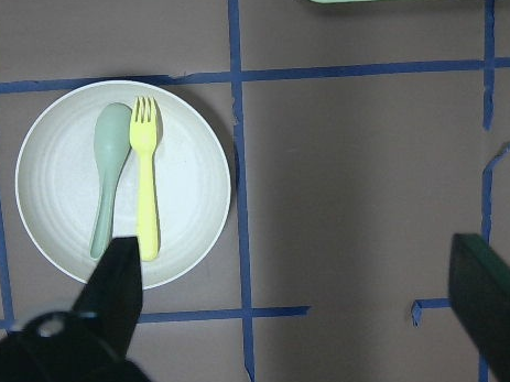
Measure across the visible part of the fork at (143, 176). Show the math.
Actual size ~ 15.5 cm
Edges: (142, 97), (145, 260)
Size in the image = sqrt((145 - 142)**2 + (260 - 97)**2) = 163 px
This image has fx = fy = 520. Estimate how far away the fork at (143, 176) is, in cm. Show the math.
Depth = focal length * actual size / size in the image = 520 * 15.5 / 163 = 49.4 cm
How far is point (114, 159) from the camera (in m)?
0.480
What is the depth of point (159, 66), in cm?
48.4
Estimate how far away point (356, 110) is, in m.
0.489
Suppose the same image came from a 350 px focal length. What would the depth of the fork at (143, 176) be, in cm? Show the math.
Depth = focal length * actual size / size in the image = 350 * 15.5 / 163 = 33.3 cm
